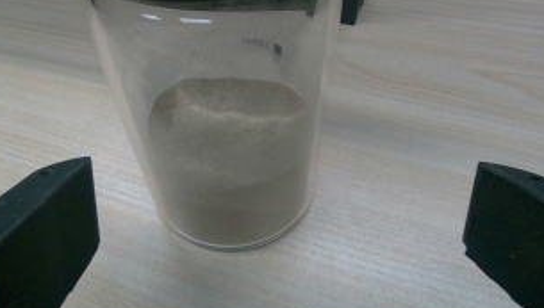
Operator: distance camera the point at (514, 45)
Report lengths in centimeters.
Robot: 22 centimeters
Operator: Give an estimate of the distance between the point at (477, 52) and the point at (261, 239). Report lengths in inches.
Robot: 7 inches
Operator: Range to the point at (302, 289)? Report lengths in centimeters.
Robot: 13 centimeters
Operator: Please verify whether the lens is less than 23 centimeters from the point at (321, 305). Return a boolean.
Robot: True
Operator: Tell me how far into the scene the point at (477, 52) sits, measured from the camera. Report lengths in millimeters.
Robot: 220 millimeters
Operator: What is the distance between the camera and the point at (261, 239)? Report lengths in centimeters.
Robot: 13 centimeters
